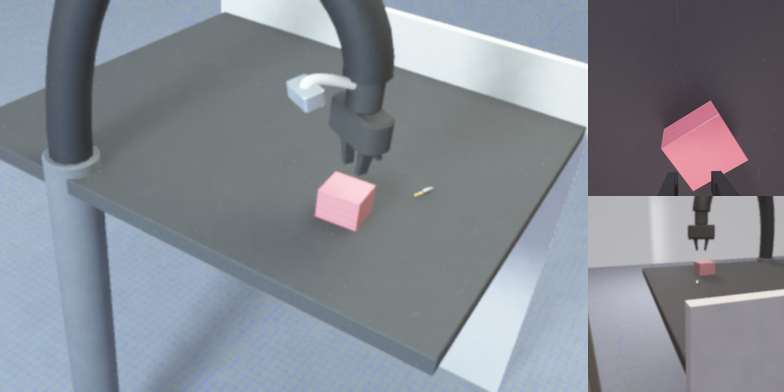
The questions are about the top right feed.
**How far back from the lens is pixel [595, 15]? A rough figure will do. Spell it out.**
Twenty-one centimetres.

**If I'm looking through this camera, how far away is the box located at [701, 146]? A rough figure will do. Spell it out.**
Twenty centimetres.

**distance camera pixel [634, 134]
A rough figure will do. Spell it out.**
Twenty-four centimetres.

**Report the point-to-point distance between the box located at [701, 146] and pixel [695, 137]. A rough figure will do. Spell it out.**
One centimetre.

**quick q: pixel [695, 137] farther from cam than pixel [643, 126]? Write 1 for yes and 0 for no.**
0

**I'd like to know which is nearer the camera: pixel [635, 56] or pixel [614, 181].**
Pixel [635, 56].

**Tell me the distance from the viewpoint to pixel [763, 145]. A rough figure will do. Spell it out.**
Twenty-six centimetres.

